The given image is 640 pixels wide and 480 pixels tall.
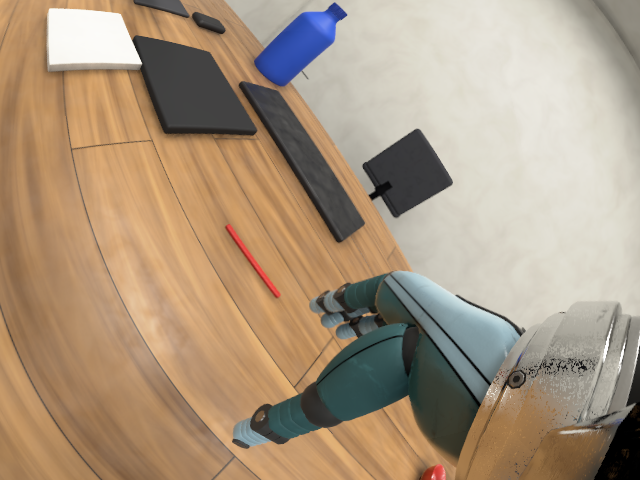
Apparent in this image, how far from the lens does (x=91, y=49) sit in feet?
0.883

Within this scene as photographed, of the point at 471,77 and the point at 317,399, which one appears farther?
the point at 471,77

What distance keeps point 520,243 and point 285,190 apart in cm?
276.9

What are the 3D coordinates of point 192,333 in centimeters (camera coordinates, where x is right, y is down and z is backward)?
(-15.3, 11.2, -28.2)

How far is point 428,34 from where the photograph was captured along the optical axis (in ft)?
6.751

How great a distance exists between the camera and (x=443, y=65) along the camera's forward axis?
2.117 m

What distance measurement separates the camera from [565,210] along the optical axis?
6.308 ft

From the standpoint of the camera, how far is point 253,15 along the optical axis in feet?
7.565

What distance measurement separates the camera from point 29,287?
14.8 centimetres

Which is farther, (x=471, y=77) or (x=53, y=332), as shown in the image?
(x=471, y=77)

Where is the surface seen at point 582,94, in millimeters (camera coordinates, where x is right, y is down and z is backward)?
(2681, -1486, -1464)

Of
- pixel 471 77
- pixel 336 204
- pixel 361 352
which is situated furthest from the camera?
pixel 471 77

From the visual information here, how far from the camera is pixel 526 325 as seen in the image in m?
2.399

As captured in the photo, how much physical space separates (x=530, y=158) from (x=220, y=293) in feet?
9.568

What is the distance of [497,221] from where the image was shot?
2.335m

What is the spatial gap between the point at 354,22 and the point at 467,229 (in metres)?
2.663

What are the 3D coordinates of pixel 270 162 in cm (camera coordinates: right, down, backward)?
(-11.2, -17.6, -58.0)

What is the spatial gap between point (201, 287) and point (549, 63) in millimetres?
3335

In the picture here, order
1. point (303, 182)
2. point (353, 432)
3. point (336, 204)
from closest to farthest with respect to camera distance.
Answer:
1. point (353, 432)
2. point (303, 182)
3. point (336, 204)

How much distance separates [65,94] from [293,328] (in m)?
0.540

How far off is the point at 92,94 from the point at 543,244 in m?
3.321

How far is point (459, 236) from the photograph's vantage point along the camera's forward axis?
2.572m

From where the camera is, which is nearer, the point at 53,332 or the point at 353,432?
the point at 53,332
